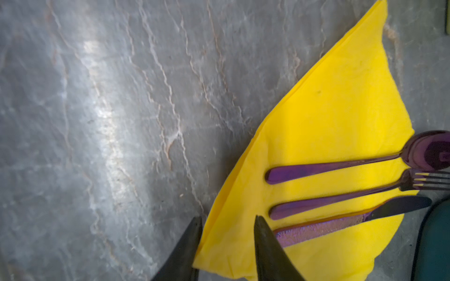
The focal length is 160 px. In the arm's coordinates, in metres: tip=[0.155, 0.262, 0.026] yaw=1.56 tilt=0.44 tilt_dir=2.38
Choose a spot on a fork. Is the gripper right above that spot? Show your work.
Fork: at (341, 198)
Where the gripper would land: (220, 212)
Error right in the picture ≈ 0.112 m
Error up in the picture ≈ -0.011 m, ignoring height (the point only appears above the landing spot because of the viewpoint)
Picture right, in the arm's axes = (cos(yaw), sin(yaw)) = (cos(1.56), sin(1.56)) = (0.011, 1.000)
Picture up, in the arm's axes = (-sin(yaw), cos(yaw)) = (-1.000, 0.011)
Move = error right × picture right + error up × picture up = 0.112 × (0.011, 1.000) + (-0.011) × (-1.000, 0.011) = (0.012, 0.112) m
Goal = tip + move = (0.155, 0.262) + (0.012, 0.112) = (0.167, 0.374) m
Distance to move = √(0.012² + 0.112²) = 0.113 m
Lined up (within 0.02 m)? 0.113 ≥ 0.02, so no
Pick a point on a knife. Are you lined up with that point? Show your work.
Knife: at (341, 224)
Where the gripper would land: (220, 212)
Error right in the picture ≈ 0.115 m
Error up in the picture ≈ -0.035 m
Picture right, in the arm's axes = (cos(yaw), sin(yaw)) = (cos(1.56), sin(1.56)) = (0.011, 1.000)
Picture up, in the arm's axes = (-sin(yaw), cos(yaw)) = (-1.000, 0.011)
Move = error right × picture right + error up × picture up = 0.115 × (0.011, 1.000) + (-0.035) × (-1.000, 0.011) = (0.036, 0.115) m
Goal = tip + move = (0.155, 0.262) + (0.036, 0.115) = (0.191, 0.377) m
Distance to move = √(0.036² + 0.115²) = 0.121 m
Lined up (within 0.02 m)? 0.121 ≥ 0.02, so no
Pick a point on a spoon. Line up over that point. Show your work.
Spoon: at (341, 165)
Where the gripper would land: (220, 212)
Error right in the picture ≈ 0.107 m
Error up in the picture ≈ 0.020 m
Picture right, in the arm's axes = (cos(yaw), sin(yaw)) = (cos(1.56), sin(1.56)) = (0.011, 1.000)
Picture up, in the arm's axes = (-sin(yaw), cos(yaw)) = (-1.000, 0.011)
Move = error right × picture right + error up × picture up = 0.107 × (0.011, 1.000) + 0.020 × (-1.000, 0.011) = (-0.019, 0.107) m
Goal = tip + move = (0.155, 0.262) + (-0.019, 0.107) = (0.136, 0.369) m
Distance to move = √((-0.019)² + 0.107²) = 0.109 m
Lined up before the move (within 0.02 m)? 0.109 ≥ 0.02, so no
